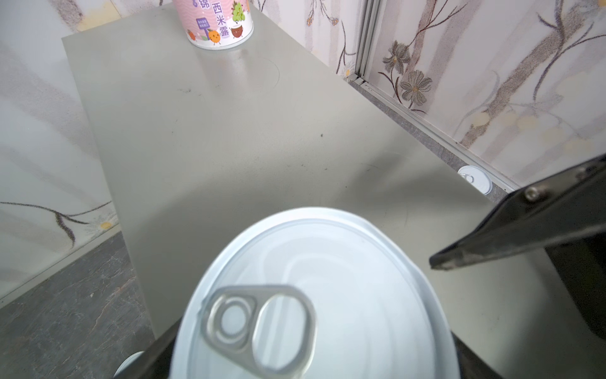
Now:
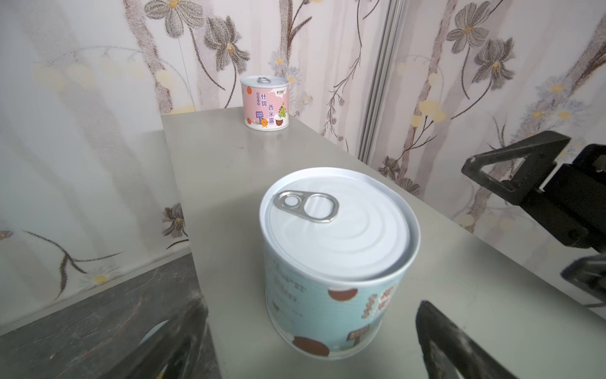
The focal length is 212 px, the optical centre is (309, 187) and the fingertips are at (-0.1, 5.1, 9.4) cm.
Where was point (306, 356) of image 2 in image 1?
out of view
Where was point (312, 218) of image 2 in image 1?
[267, 372]
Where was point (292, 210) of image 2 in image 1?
[234, 350]
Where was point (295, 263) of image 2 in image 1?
out of view
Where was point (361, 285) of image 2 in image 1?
out of view
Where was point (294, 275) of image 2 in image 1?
out of view
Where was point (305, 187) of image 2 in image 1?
[259, 268]
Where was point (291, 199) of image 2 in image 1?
[234, 315]
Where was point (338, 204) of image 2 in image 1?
[314, 317]
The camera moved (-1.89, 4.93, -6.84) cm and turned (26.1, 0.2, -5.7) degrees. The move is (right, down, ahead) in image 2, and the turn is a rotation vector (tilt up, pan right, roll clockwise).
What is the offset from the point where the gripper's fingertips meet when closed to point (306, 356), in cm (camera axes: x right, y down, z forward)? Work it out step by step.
Match in image 1: out of view, so can't triangulate
Estimated depth ≈ 10.8 cm
Right of the camera ≈ -0.2 cm
Down from the camera ≈ 8.1 cm
Offset = (right, down, depth) - fingertips = (-0.2, 8.1, 10.8) - (-0.1, 5.1, 9.4) = (-0.1, 3.0, 1.4) cm
Between the fingers? no
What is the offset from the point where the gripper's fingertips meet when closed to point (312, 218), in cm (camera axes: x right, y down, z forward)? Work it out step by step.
Match in image 1: (267, 372)
Lens distortion: small
Without the rotation = (267, 372) rotated by (-26.1, -0.2, 5.7) degrees = (184, 677)
Parallax in y = 677 - 218 = 459 px
Pixels from centre = 677 - 187 = 490 px
Depth = (focal length × move down - pixels from centre × move ahead) / parallax = (212 × 4.93 - 490 × (-6.84)) / 459 = (1045.16 - (-3351.6)) / 459 = 4396.76 / 459 = 9.6 cm
Right of the camera = (x - centre x) × depth / focal length = (312 - 309) × 9.6 / 212 = 0.1 cm
Down from the camera = (y - centre y) × depth / focal length = (218 - 187) × 9.6 / 212 = 1.4 cm
Offset = (right, down, depth) - fingertips = (0.1, 1.4, 9.6) - (-0.1, 5.1, 9.4) = (0.2, -3.7, 0.2) cm
Between the fingers? no
